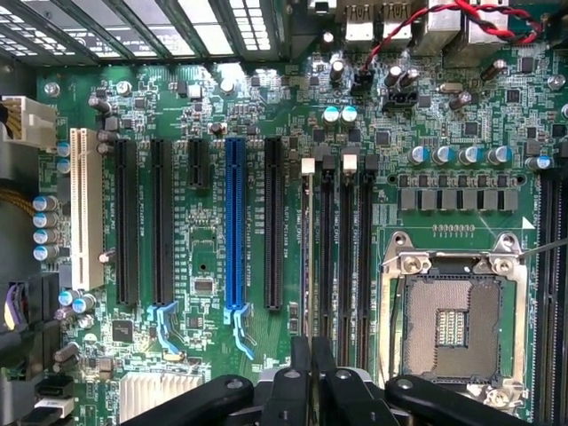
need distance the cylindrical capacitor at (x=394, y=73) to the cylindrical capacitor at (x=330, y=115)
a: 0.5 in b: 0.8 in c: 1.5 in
c
